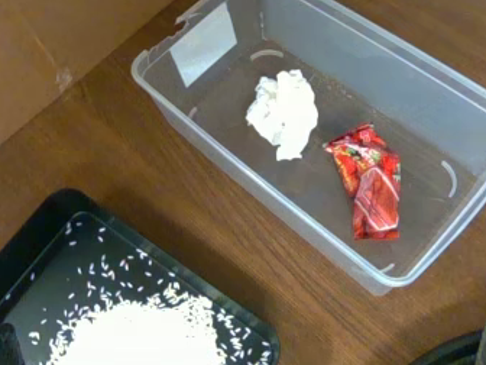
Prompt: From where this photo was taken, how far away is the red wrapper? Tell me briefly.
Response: Close to 0.45 m.

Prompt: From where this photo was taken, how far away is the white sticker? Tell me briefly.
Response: Close to 0.50 m.

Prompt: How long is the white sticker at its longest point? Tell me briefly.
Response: About 0.08 m, I think.

